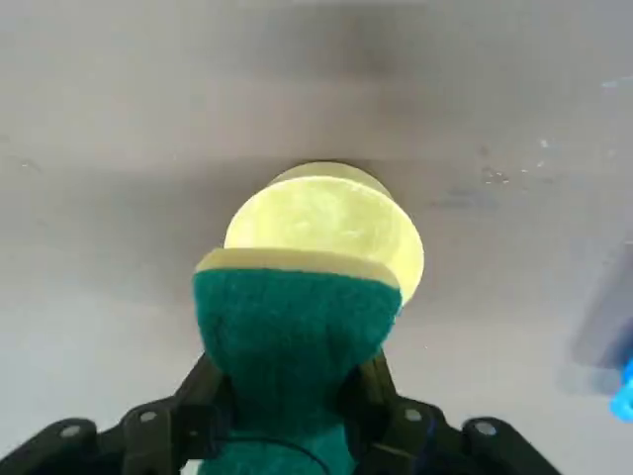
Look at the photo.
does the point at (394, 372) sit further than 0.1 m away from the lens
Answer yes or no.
Yes

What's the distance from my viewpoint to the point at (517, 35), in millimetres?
Roughly 189 mm

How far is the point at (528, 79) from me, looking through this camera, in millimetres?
Roughly 200 mm

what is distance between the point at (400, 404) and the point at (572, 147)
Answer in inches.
Roughly 8 in

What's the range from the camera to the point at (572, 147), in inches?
Roughly 9 in

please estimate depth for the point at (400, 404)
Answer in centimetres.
Roughly 10 cm

